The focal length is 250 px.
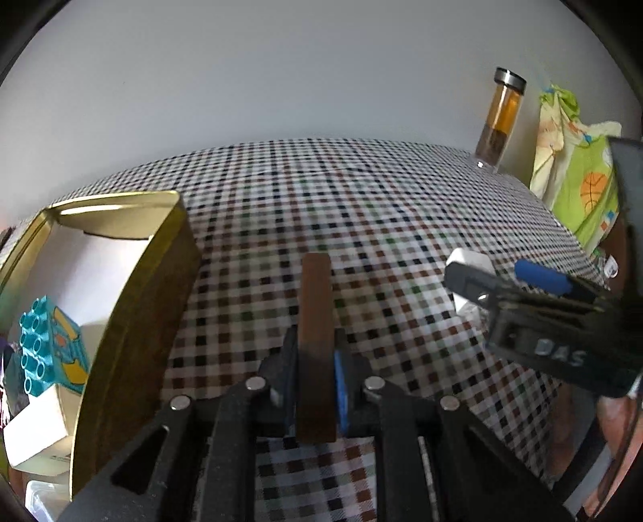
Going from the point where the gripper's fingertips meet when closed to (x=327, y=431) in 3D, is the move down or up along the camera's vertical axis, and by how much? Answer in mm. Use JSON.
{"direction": "down", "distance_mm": 27}

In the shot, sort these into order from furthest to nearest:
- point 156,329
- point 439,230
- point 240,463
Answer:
point 439,230, point 156,329, point 240,463

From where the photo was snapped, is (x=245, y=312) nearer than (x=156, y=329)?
No

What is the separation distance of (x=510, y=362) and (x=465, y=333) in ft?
0.15

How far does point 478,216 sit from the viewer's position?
9.30 inches

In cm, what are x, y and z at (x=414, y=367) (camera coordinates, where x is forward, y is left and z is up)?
(12.2, -5.6, -5.3)

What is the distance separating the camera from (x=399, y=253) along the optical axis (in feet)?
0.59

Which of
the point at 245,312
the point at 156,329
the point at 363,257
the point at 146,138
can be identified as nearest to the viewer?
the point at 156,329

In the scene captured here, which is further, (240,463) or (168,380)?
(168,380)

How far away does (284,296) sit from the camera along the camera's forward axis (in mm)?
147

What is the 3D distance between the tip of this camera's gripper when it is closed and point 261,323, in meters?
0.03

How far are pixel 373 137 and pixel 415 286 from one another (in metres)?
0.31

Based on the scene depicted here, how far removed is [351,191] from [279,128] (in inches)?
7.21

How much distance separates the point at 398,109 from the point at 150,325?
43.5cm

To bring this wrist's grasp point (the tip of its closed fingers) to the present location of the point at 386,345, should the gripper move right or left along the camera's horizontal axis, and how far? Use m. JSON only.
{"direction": "right", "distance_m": 0.040}

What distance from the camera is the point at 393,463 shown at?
0.140 feet

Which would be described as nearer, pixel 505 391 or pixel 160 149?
pixel 505 391

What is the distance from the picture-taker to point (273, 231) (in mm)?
185

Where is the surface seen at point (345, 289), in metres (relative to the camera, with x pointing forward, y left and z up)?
(0.155, -0.019, -0.010)

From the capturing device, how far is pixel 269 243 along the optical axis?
0.18 meters

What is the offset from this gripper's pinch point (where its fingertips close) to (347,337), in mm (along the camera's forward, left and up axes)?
(2, -18, -1)

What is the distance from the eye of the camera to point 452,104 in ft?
1.06

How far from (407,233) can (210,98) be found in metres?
0.31

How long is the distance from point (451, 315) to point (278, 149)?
0.28m

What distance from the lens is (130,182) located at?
0.24 meters

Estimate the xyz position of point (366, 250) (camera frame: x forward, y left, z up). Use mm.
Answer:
(179, -38, 16)

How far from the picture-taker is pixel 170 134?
10.83 inches
